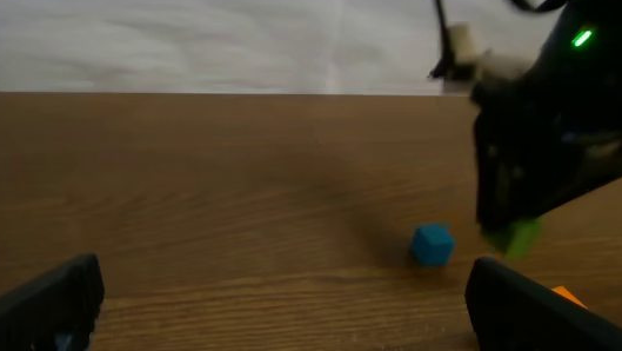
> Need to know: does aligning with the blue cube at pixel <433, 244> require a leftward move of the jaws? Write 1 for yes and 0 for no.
0
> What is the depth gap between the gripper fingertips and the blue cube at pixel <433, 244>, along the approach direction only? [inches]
7.8
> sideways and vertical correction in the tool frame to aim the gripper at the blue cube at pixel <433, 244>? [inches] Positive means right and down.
(4.9, 6.3)
